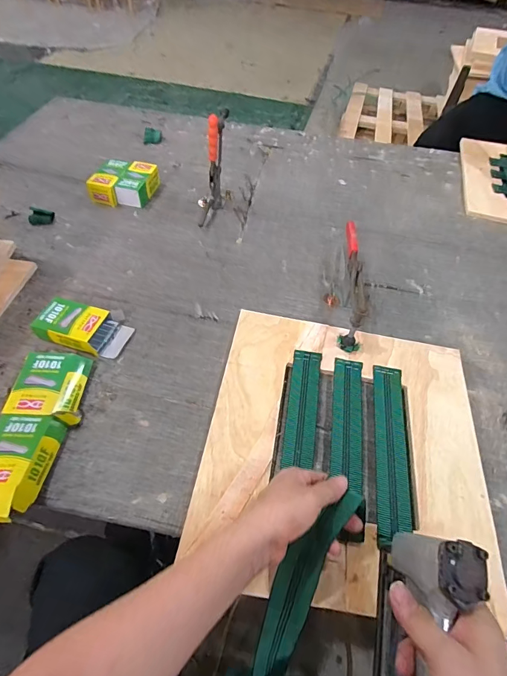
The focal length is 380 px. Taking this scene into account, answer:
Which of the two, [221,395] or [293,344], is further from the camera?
[293,344]

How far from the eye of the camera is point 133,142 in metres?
1.092

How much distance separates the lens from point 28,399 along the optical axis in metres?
0.562

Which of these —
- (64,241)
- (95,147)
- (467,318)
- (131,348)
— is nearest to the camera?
(131,348)

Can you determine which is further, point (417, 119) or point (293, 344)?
point (417, 119)

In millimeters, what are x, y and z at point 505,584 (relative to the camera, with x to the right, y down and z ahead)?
(309, 302, 460)

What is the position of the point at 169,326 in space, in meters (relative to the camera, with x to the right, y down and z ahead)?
(-0.156, -0.022, 0.700)

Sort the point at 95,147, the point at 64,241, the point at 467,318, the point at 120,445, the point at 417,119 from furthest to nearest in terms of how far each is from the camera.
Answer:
the point at 417,119, the point at 95,147, the point at 64,241, the point at 467,318, the point at 120,445

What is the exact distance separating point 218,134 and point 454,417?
717mm

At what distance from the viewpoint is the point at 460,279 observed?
2.671 feet

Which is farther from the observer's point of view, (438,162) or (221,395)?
(438,162)

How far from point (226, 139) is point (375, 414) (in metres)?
0.956

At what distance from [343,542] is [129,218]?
799 mm

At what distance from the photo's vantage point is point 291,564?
0.437 m

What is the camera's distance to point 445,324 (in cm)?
73.1

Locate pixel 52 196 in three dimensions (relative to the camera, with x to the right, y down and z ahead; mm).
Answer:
(-499, -352, 933)

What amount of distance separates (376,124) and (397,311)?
6.416 ft

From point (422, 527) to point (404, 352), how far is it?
0.284 m

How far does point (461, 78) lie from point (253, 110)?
135.3 cm

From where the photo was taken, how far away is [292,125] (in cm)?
234.2

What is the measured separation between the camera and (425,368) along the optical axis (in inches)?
25.59

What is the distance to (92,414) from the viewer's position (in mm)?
579

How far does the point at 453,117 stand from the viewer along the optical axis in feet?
4.591
